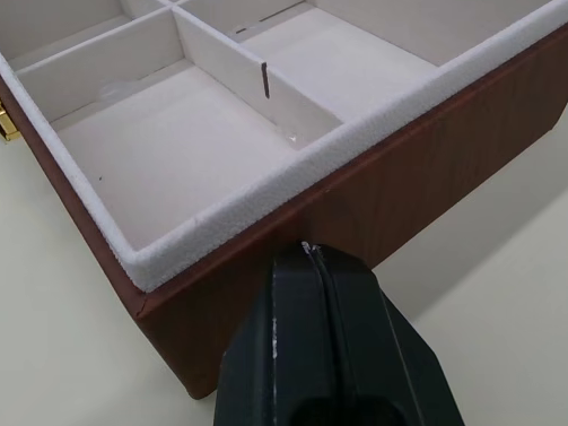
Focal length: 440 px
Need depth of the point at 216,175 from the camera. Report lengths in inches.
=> 7.3 inches from the camera.
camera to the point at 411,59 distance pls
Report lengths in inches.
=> It's about 8.1 inches away.
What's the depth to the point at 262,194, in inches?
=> It's 3.6 inches away.
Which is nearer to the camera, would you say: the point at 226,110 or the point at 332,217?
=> Looks like the point at 332,217.
